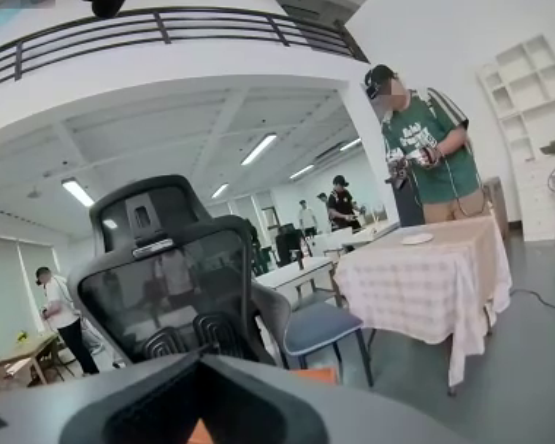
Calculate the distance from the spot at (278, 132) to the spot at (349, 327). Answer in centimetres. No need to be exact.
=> 360 cm.
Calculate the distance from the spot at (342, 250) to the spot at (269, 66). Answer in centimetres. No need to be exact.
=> 212 cm.
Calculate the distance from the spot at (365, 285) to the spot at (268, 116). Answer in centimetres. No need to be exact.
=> 299 cm.
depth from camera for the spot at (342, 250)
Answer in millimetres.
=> 2589 mm.
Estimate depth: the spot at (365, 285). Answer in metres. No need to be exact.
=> 1.05 m.
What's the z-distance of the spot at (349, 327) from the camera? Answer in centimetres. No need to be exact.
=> 90 cm.
